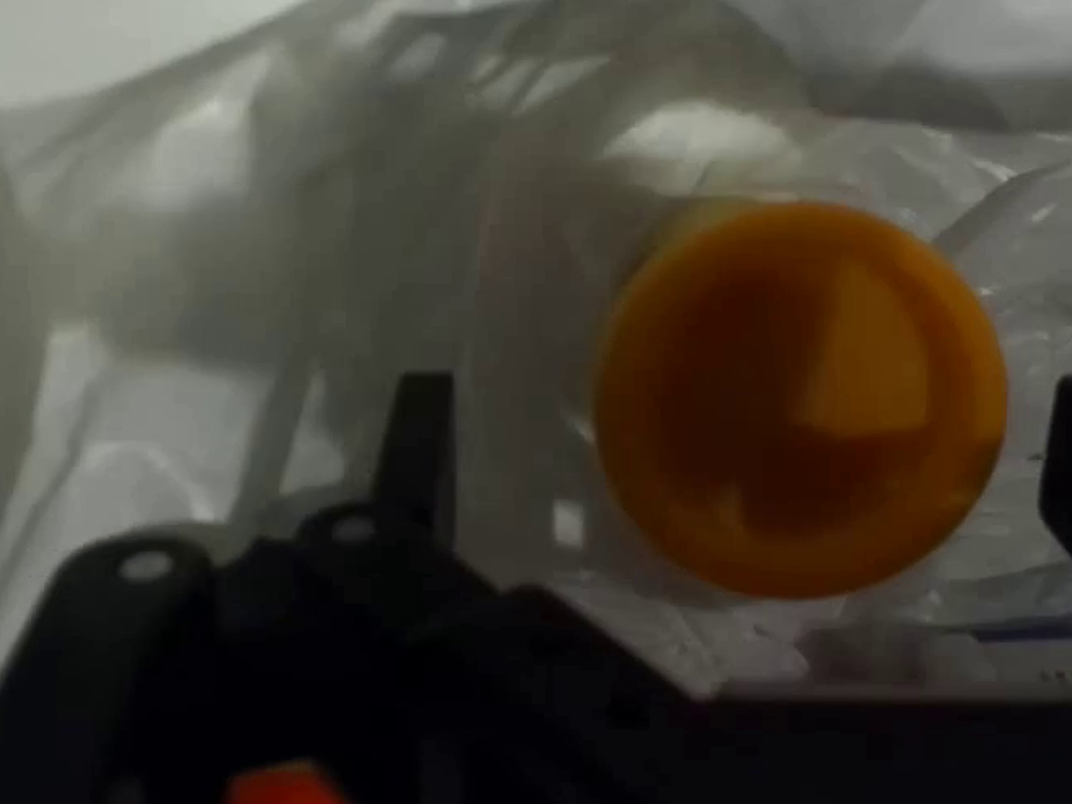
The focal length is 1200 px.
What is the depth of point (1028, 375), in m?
0.20
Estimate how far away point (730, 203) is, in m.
0.20
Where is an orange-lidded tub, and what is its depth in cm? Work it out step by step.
Location: (800, 403)
Edge pixels: (591, 400), (1005, 400)
Apparent span = 1005 − 591 = 414 px
Actual span ≈ 5.0 cm
Depth = focal length × actual span / apparent span = 1200 × 5.0 / 414 = 14.5 cm
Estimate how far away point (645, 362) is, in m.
0.15
